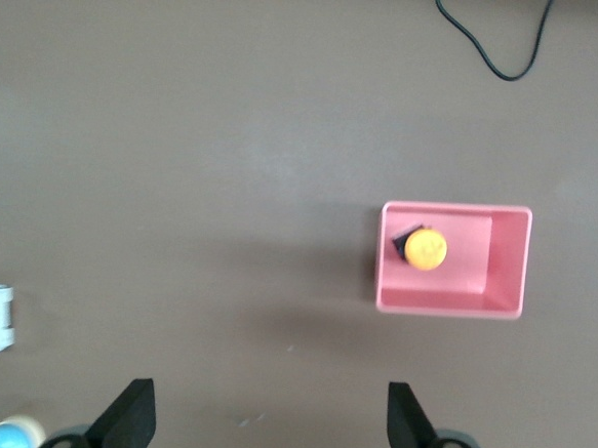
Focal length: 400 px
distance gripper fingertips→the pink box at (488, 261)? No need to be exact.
approx 37 centimeters
